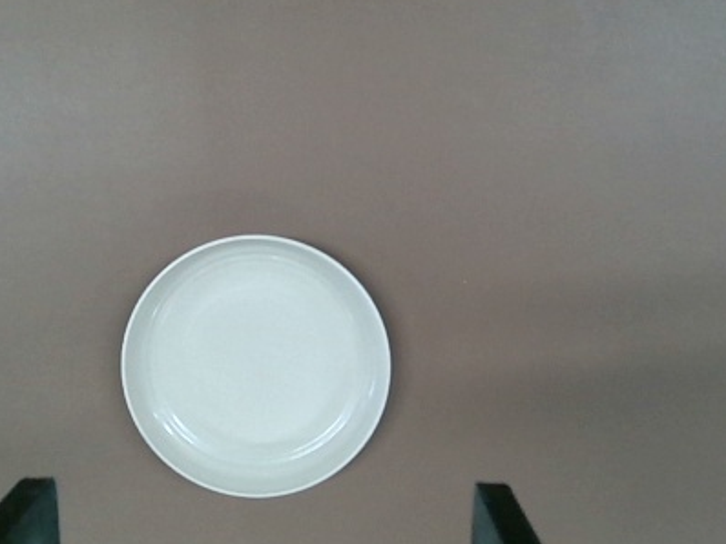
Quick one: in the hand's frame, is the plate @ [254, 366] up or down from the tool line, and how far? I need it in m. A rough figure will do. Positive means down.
0.08
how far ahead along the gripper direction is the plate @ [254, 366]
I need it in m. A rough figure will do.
0.37
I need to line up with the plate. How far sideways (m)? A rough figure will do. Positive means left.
0.03
